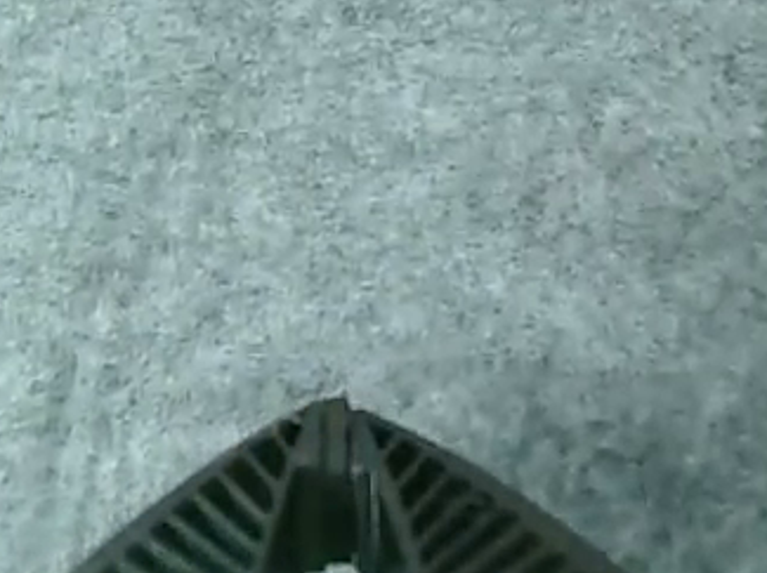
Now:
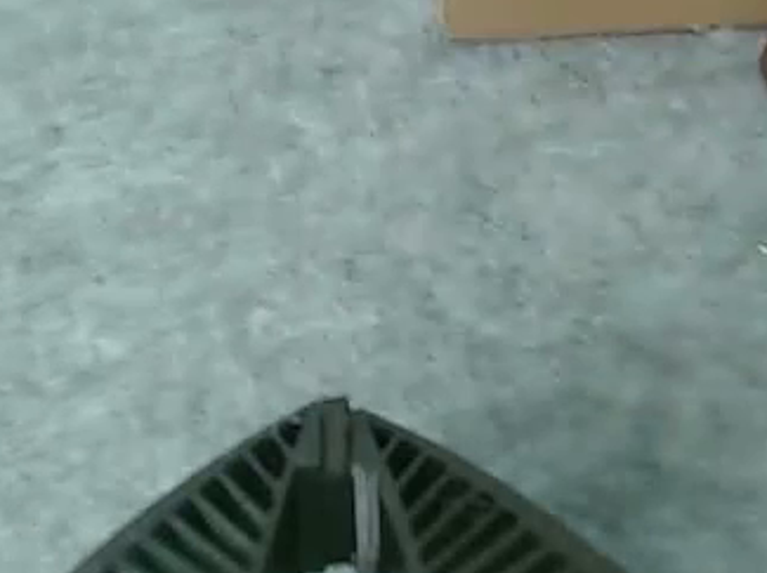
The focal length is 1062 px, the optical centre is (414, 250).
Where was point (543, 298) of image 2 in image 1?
out of view
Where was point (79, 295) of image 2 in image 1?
[405, 57]
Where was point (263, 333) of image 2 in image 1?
[614, 129]
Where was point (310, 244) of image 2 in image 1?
[680, 32]
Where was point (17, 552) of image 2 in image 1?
[320, 327]
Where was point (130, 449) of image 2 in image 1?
[451, 236]
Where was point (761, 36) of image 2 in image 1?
out of view
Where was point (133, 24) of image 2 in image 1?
out of view
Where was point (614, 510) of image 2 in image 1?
out of view
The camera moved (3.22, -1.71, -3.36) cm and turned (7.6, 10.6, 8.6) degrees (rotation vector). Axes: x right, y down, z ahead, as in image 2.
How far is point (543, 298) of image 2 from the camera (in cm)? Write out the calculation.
Same point in image 1: out of view, so can't triangulate
Depth by eye ≈ 24.3 cm
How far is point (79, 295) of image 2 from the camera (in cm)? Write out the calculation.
Same point in image 1: (405, 57)
Lens distortion: small
Corrected for the turn = (405, 57) rotated by (-7.6, -10.6, -8.6) degrees = (189, 216)
Parallax in x = 189 − 79 = 110 px
Pixels from centre = 189 − 414 = -225 px
Depth = (focal length × move right − pixels from centre × move ahead) ÷ parallax = (1062 × 3.22 − (-225) × (-3.36)) ÷ 110 = (3419.64 − 756) ÷ 110 = 2663.64 ÷ 110 = 24.2 cm
